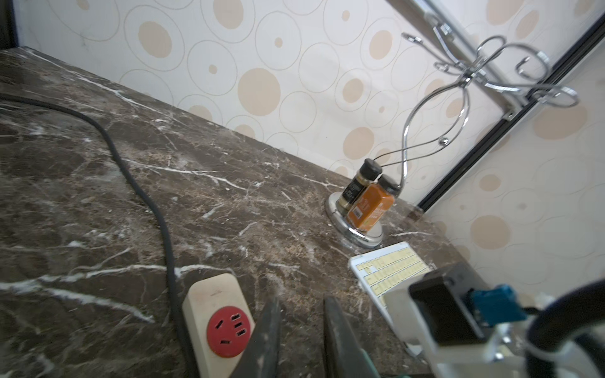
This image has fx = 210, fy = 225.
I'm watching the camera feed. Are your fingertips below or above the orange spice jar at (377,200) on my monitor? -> Below
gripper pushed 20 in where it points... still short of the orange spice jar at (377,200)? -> No
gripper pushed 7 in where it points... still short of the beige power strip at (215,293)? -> No
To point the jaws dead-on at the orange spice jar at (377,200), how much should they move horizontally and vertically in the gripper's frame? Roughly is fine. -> Right by 6 in and down by 4 in
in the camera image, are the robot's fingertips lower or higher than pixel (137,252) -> Lower
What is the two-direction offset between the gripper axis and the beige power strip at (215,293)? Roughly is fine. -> Left by 3 in and down by 3 in
